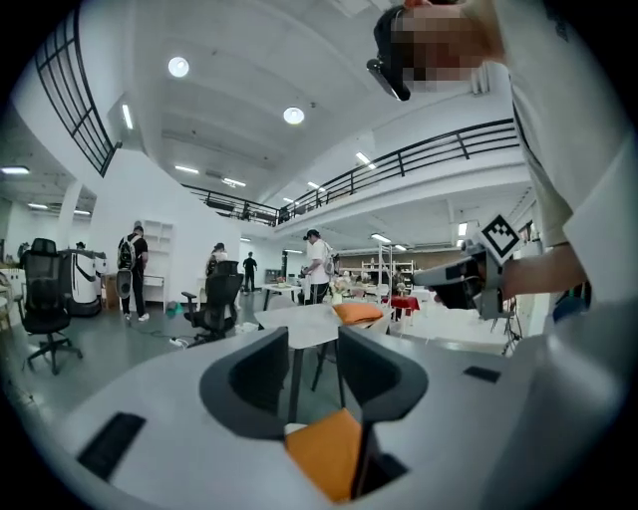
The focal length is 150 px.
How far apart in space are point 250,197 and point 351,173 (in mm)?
7513

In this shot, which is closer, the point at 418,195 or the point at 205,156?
the point at 418,195

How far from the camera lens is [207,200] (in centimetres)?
447.0

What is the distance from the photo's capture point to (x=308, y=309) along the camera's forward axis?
4.299 feet

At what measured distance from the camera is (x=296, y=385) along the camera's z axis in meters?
0.634

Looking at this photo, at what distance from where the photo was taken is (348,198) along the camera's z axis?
3.262 metres

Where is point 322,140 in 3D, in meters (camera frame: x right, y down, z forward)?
(0.161, -3.897, 4.395)

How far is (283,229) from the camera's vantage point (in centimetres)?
548.9

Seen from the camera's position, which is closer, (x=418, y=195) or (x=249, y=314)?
(x=418, y=195)

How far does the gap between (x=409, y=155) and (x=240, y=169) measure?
723.1cm

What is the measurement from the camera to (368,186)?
11.112 feet

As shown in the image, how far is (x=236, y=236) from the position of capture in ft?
12.446

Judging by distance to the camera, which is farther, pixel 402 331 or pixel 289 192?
pixel 289 192

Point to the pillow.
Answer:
(324, 453)

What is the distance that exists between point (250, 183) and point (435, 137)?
8424mm

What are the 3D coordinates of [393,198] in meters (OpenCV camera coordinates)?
(1.440, -1.079, 2.594)

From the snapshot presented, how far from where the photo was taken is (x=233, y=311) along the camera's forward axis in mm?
1632

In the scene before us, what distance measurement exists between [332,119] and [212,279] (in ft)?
18.645
